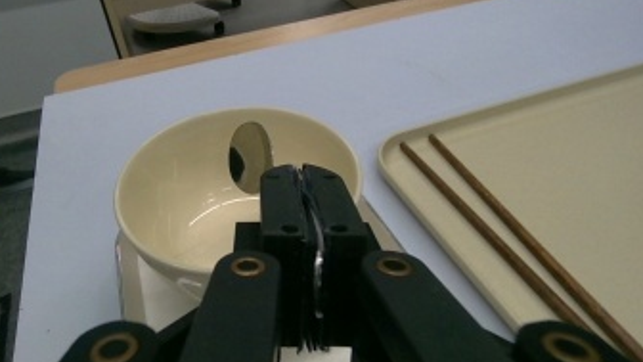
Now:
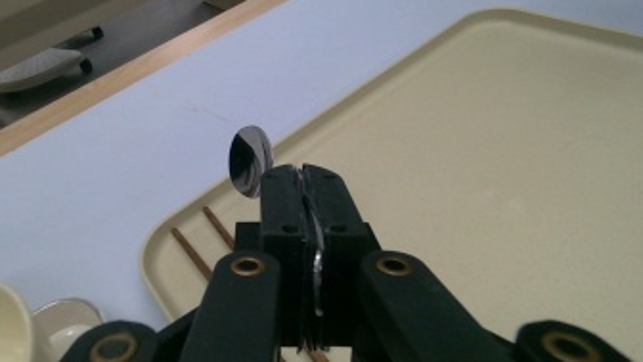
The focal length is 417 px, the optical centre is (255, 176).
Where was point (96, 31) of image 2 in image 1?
[235, 0]
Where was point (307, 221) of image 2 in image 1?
on the gripper
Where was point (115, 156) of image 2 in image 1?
[334, 79]
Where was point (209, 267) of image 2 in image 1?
[437, 176]
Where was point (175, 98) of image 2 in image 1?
[387, 49]
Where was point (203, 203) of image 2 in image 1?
[429, 130]
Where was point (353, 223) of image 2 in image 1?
on the gripper
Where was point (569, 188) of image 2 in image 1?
out of view
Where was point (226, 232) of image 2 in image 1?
[453, 155]
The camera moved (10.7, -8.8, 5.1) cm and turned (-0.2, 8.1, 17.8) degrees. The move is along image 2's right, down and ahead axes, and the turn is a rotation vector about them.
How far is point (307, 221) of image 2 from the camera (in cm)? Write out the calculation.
Same point in image 1: it moves with the camera, so can't triangulate
Depth by eye ≈ 9.1 cm
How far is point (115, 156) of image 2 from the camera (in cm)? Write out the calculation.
Same point in image 1: (334, 79)
Lens distortion: small
With the camera's turn undone = (334, 79) rotated by (0.2, -8.1, -17.8) degrees = (242, 68)
Disparity in x = 242 − 115 = 127 px
Pixels from centre = 242 − 255 = -13 px
Depth = (focal length × move right − pixels from centre × move ahead) ÷ disparity = (417 × 10.7 − (-13) × 5.1) ÷ 127 = (4461.9 − (-66.3)) ÷ 127 = 4528.2 ÷ 127 = 35.7 cm
